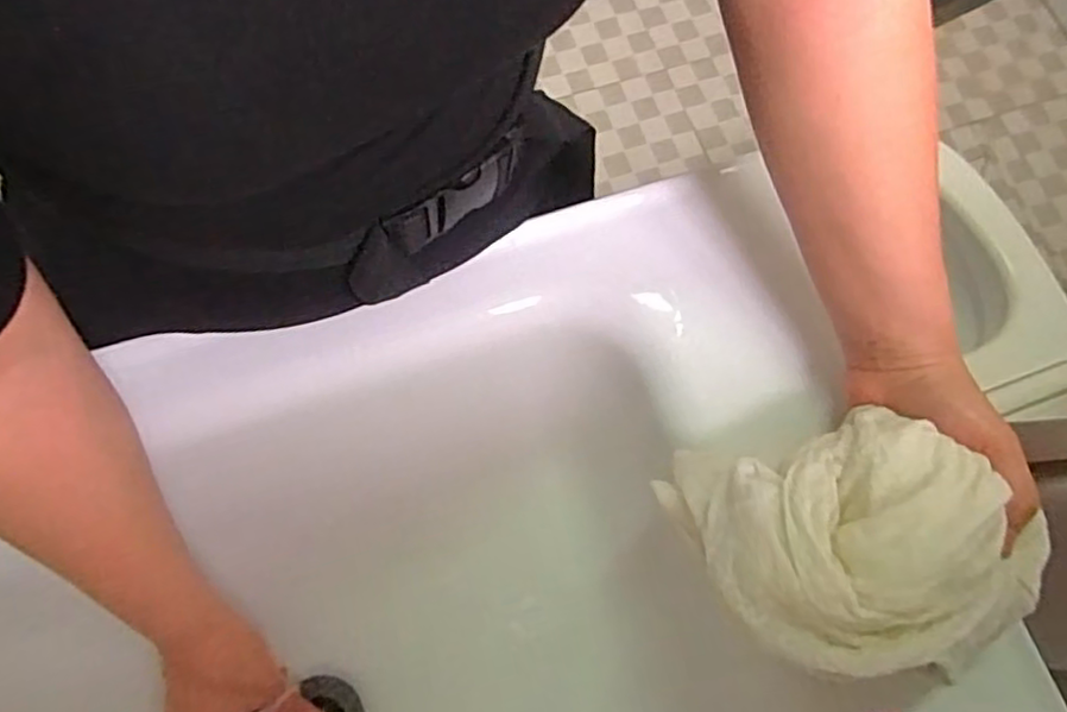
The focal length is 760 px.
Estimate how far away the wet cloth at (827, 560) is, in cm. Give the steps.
Endpoints: (683, 528), (1049, 528)
Physical size ~ 17.7 cm
Apparent size = 1049 - 683 = 366 px
Distance from the camera = focal length * physical size / apparent size = 760 * 17.7 / 366 = 36.8 cm
